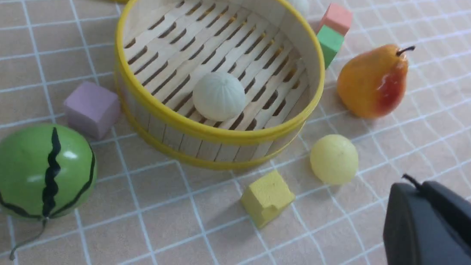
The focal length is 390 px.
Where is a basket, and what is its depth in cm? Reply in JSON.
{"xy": [206, 23], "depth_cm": 48.4}
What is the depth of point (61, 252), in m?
0.314
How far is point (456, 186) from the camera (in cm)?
49.6
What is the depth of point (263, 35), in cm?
50.6
